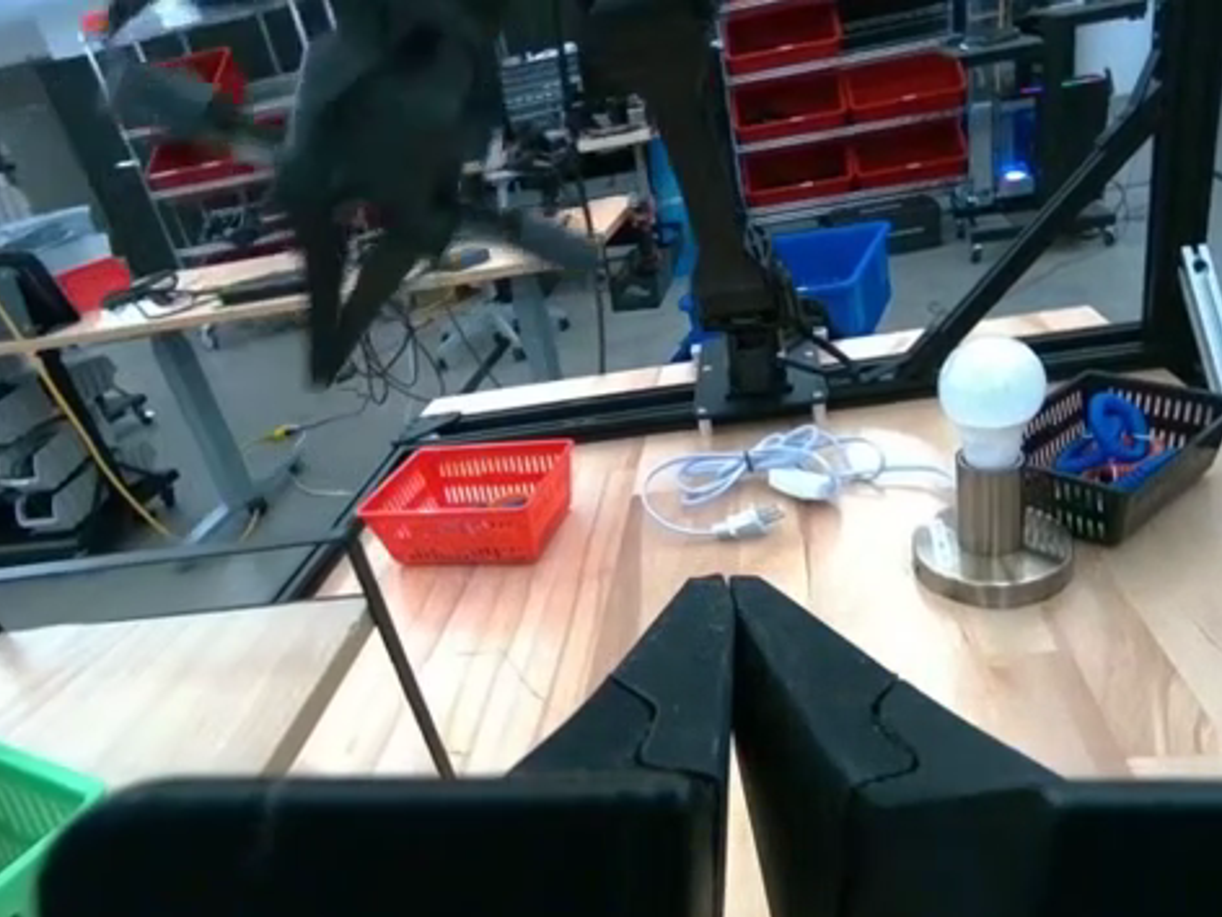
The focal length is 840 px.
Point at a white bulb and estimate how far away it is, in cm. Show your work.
Location: (995, 371)
Edges: (991, 338), (991, 467)
Size in pixels = 467 - 338 = 129 px
Actual size ≈ 7.7 cm
Depth = focal length × actual size / size in pixels = 840 × 7.7 / 129 = 50.1 cm
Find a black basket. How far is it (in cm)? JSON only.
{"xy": [1099, 509], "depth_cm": 52.5}
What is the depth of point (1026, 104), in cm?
383.0
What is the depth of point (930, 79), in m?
4.021
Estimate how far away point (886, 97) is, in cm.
413.3
